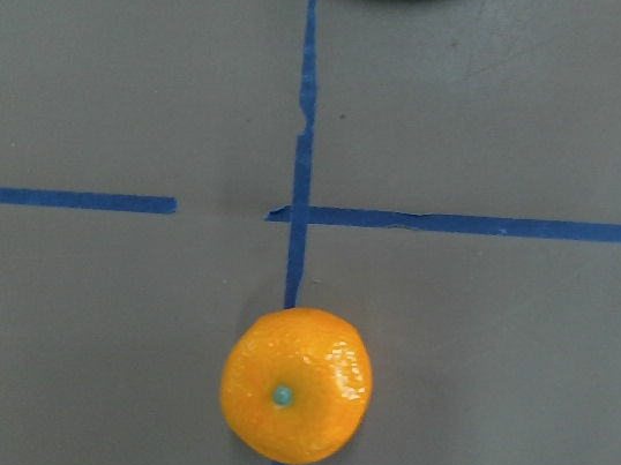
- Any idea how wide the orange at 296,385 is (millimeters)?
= 69
